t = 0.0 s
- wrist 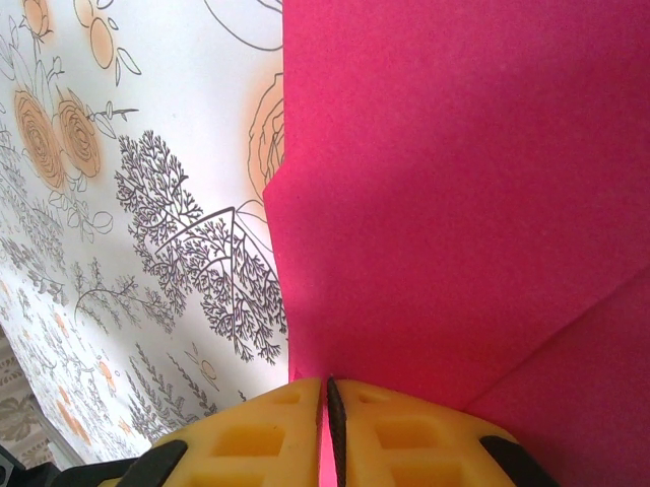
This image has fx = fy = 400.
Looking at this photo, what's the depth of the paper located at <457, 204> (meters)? About 0.059 m from the camera.
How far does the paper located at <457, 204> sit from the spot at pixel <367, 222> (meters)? 0.017 m or so.
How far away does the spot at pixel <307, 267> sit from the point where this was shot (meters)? I'd estimate 0.084 m.
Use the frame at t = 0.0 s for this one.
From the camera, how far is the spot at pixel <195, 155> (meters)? The depth is 0.095 m.
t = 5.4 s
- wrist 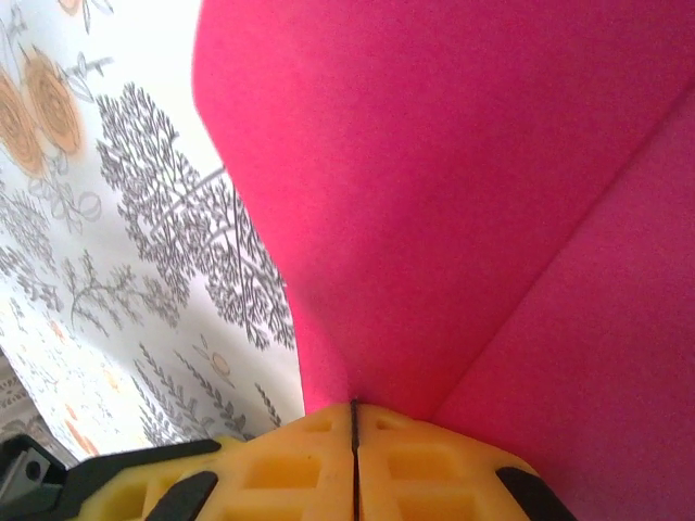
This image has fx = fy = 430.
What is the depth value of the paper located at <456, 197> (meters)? That's 0.061 m.
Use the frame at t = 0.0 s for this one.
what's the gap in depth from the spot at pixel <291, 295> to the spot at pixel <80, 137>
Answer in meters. Roughly 0.042 m.
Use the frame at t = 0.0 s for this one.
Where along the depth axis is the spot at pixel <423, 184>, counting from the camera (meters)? Approximately 0.061 m.
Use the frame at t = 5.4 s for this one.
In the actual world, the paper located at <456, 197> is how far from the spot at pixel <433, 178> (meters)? Looks like 0.004 m.
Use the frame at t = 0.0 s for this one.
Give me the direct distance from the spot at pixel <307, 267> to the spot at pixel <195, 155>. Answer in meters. Best guess: 0.040 m.
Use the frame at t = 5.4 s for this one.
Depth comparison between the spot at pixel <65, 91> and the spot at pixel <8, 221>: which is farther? I'd go with the spot at pixel <8, 221>.
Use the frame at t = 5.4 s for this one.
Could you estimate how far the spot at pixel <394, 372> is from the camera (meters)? 0.082 m, roughly.
